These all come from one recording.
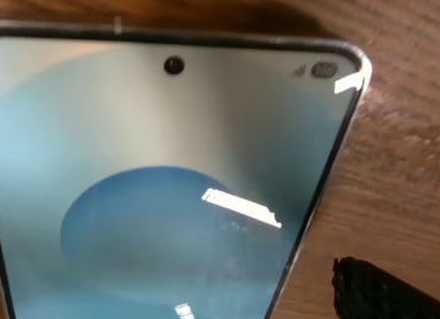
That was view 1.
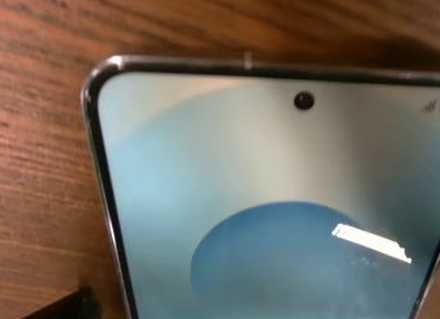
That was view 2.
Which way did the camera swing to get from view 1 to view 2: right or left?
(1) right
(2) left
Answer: (2) left
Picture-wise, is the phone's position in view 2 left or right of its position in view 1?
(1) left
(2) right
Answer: (2) right
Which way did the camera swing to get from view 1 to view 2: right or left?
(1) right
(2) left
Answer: (2) left
